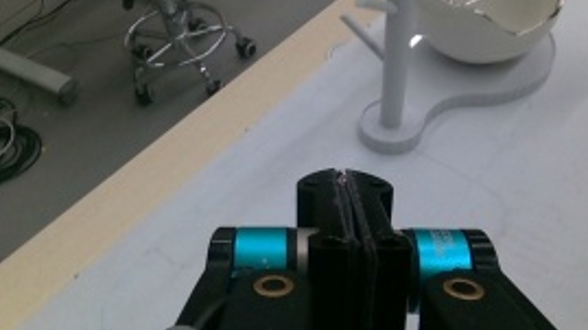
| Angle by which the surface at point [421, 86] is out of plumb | 89° |
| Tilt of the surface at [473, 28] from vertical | 8° |
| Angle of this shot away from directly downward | 39° |
